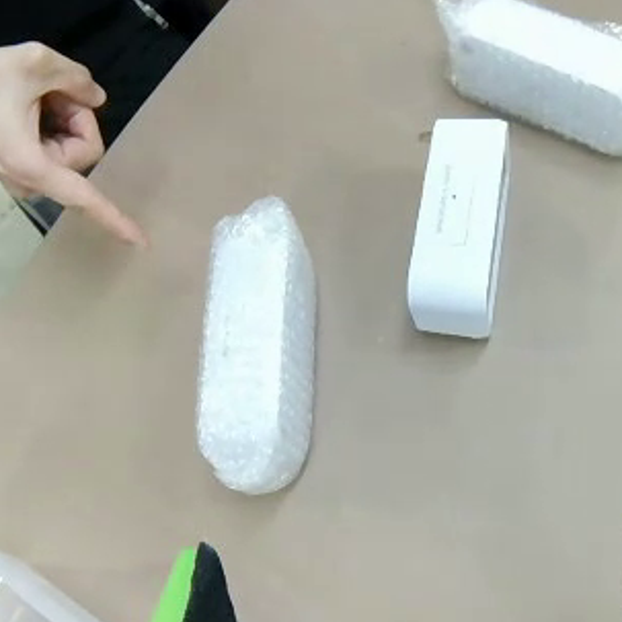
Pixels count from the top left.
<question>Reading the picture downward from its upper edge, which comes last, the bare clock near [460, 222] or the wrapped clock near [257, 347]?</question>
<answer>The wrapped clock.</answer>
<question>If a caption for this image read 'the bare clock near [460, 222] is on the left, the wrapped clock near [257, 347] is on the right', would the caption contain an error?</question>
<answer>Yes.</answer>
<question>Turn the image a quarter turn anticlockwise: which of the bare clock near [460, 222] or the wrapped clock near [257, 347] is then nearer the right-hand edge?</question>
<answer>The wrapped clock.</answer>
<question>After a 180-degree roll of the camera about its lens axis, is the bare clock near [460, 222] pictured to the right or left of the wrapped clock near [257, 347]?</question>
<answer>Left.</answer>
